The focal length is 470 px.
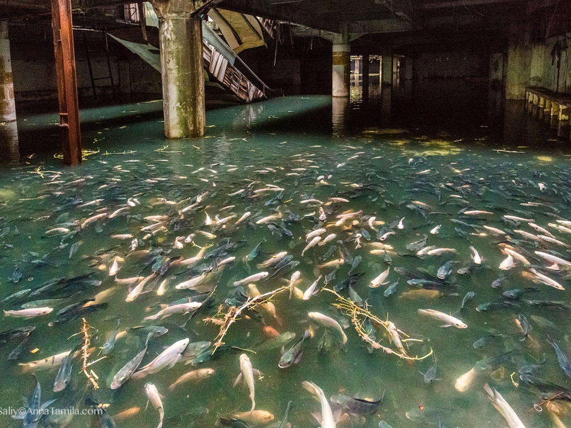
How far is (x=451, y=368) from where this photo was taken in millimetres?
3199

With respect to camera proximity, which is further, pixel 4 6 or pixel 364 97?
pixel 364 97

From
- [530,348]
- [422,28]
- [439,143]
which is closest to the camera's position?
[530,348]

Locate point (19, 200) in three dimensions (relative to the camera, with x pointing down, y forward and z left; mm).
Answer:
(-212, 7522, 4215)

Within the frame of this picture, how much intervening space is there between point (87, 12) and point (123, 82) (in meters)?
17.1

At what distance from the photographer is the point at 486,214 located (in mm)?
6459

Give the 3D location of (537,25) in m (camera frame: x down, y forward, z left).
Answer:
(-9.93, 24.45, -13.30)

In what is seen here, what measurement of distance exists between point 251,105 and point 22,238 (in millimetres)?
21857

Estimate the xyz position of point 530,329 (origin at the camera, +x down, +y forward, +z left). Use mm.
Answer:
(903, 3630, -1922)

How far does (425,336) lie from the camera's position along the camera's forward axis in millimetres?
3609

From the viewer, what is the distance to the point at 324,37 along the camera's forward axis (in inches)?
1049

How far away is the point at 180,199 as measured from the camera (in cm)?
748

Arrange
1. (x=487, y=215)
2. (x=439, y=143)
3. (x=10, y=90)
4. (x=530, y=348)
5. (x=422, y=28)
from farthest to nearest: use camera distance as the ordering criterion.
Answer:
(x=422, y=28) > (x=10, y=90) > (x=439, y=143) > (x=487, y=215) > (x=530, y=348)

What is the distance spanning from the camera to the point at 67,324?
3874 mm

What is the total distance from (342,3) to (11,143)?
532 inches

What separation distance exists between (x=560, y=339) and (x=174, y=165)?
830cm

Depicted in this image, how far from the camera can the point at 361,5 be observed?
19.8m

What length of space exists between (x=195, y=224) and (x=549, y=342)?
431 cm

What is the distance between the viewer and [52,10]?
9616mm

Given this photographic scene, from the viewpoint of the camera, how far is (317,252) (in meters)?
5.29

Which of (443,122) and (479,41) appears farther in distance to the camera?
(479,41)

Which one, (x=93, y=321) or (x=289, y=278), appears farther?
(x=289, y=278)

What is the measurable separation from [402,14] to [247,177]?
1325 cm
